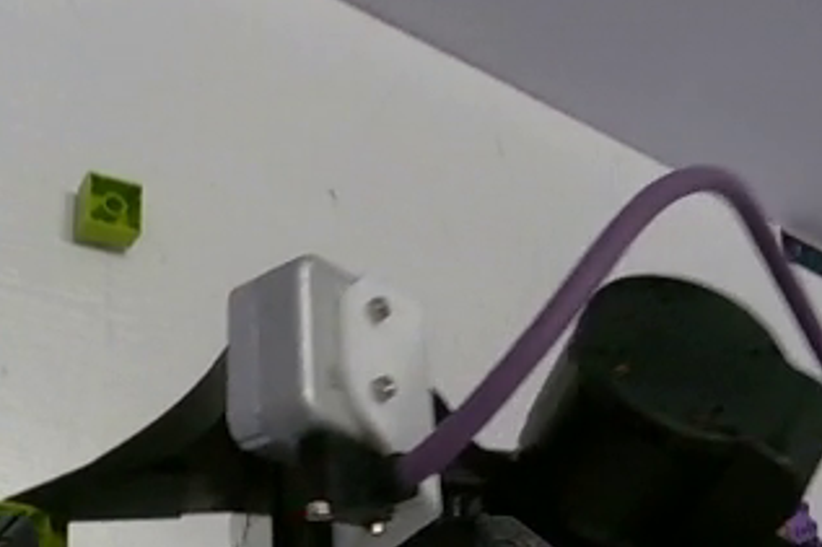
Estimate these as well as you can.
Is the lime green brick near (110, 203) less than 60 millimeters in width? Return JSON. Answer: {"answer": true}
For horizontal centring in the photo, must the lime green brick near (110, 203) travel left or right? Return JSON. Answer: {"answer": "right"}
